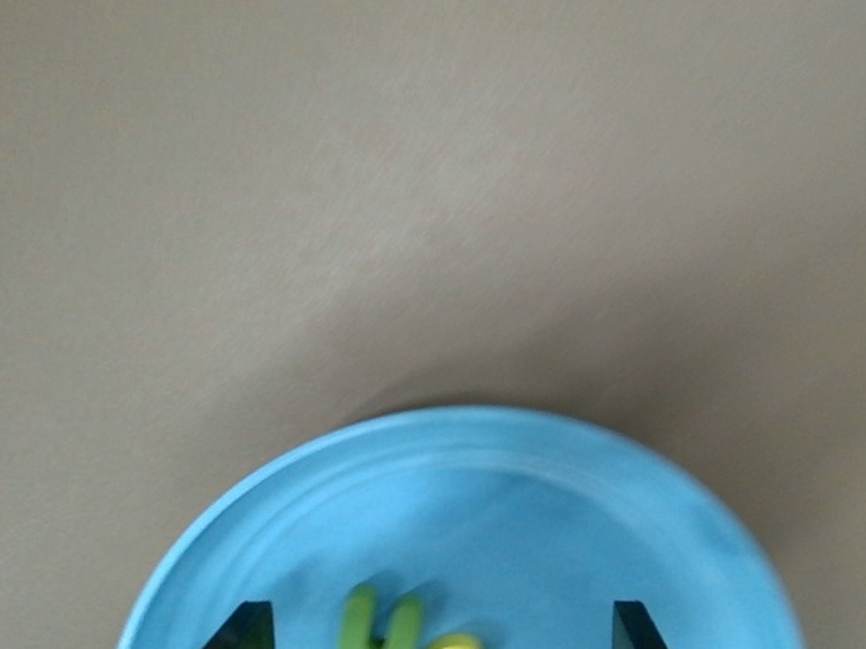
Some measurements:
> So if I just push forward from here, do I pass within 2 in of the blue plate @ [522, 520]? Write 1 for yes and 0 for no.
1
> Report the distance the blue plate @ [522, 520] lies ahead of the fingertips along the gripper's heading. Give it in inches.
0.9 in
